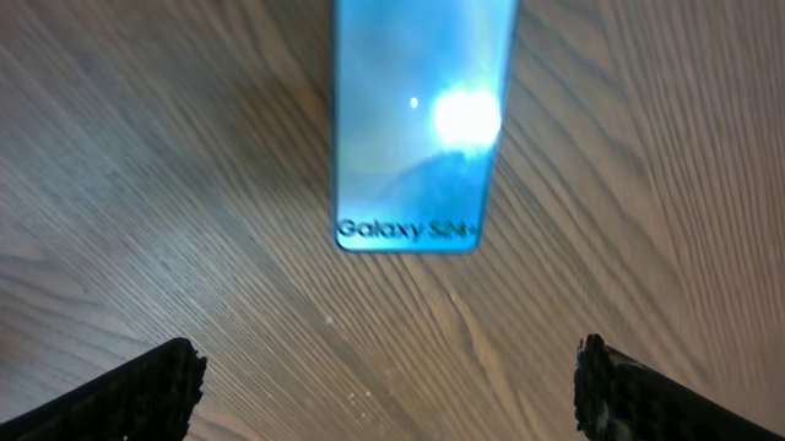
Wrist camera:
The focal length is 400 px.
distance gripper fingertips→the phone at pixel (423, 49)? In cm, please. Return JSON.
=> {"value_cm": 12.8}
